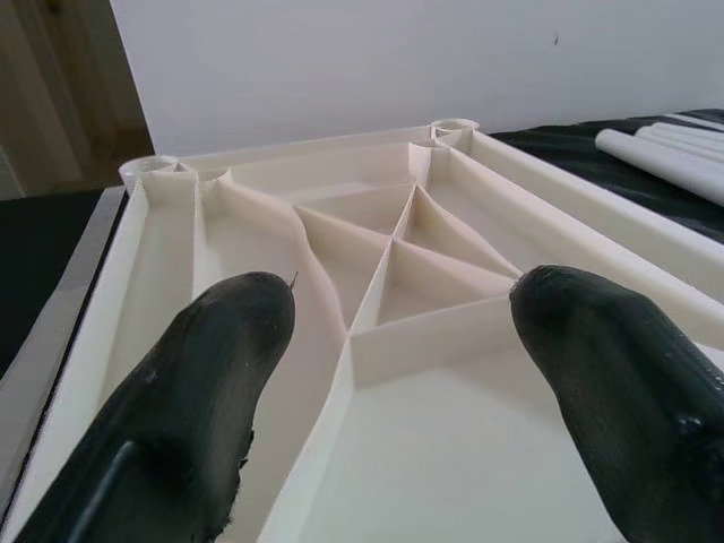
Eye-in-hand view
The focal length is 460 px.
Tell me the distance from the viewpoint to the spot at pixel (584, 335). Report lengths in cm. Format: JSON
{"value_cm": 7.5}
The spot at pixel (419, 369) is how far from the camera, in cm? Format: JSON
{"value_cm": 21.6}
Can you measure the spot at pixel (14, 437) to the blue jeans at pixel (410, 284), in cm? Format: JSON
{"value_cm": null}
